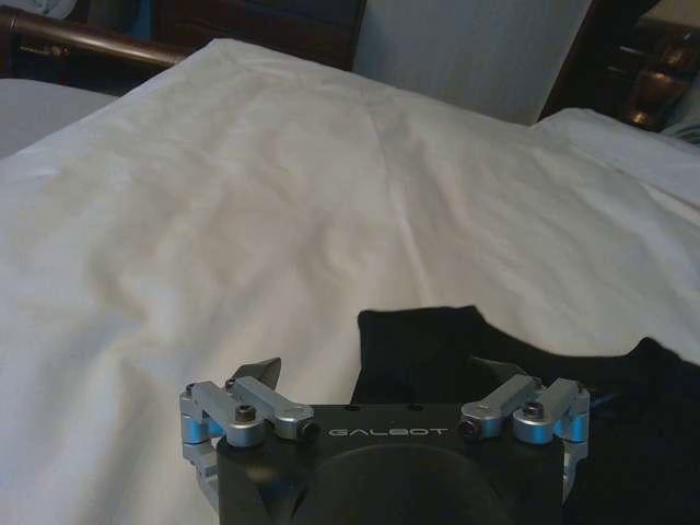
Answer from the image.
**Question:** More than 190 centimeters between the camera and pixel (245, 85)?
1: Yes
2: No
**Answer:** 2

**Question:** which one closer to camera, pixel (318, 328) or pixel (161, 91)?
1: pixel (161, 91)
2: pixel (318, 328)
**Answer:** 2

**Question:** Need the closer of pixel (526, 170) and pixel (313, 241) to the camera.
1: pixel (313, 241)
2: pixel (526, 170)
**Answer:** 1

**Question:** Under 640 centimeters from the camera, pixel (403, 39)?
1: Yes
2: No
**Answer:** 1

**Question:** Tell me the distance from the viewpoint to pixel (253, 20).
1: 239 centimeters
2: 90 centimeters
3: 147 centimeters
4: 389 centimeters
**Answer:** 1

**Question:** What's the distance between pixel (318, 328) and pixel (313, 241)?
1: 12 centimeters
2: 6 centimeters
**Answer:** 1

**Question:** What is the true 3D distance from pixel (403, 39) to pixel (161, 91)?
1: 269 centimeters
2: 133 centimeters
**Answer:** 1

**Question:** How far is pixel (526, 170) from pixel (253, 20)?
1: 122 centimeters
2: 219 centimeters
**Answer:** 2

